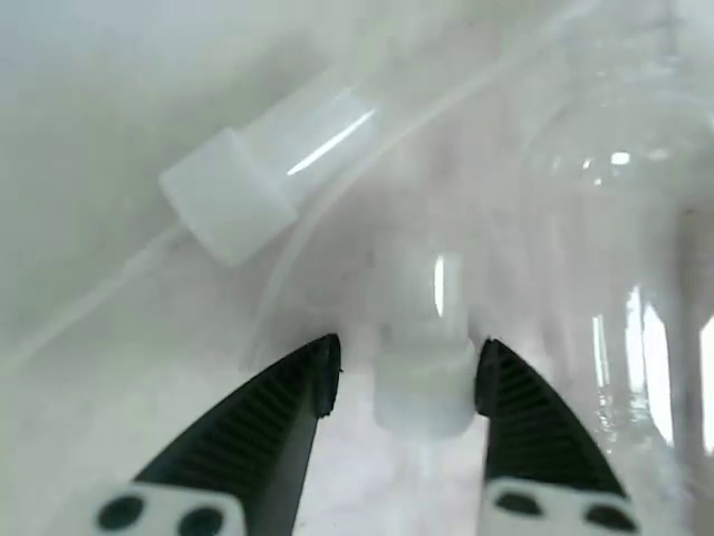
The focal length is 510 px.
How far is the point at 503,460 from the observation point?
0.09 m

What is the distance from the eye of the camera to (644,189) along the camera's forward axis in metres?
0.14

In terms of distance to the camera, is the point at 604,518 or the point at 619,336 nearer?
the point at 604,518

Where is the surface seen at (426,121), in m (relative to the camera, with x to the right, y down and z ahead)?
(0.019, -0.036, 0.128)

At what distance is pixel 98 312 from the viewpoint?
124 mm

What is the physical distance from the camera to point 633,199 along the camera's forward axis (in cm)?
13.8

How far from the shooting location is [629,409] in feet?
0.48

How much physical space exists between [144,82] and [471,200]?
0.09 meters

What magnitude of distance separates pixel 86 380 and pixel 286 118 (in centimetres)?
8.2

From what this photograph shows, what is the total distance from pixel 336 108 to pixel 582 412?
0.356ft

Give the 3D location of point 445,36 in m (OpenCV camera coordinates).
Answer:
(0.023, -0.055, 0.124)

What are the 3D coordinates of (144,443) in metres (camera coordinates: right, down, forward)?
(-0.055, 0.048, 0.134)

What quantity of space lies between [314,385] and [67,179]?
7.4 cm

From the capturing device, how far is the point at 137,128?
119 millimetres

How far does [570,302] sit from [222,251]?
0.312 feet

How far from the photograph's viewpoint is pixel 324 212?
0.13 m

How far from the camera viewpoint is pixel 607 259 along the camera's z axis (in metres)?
0.14

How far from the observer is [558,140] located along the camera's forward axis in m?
0.14

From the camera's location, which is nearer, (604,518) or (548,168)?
(604,518)

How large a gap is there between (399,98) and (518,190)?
41mm

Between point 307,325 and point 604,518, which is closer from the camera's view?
point 604,518
